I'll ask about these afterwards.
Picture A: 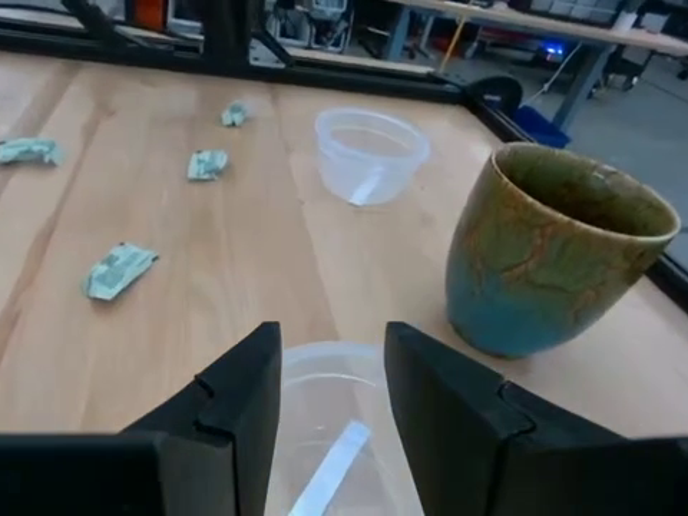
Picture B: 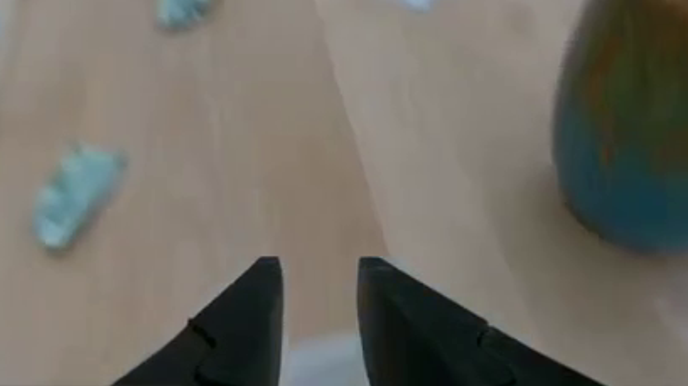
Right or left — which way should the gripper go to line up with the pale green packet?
Left.
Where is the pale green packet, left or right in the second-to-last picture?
Left.
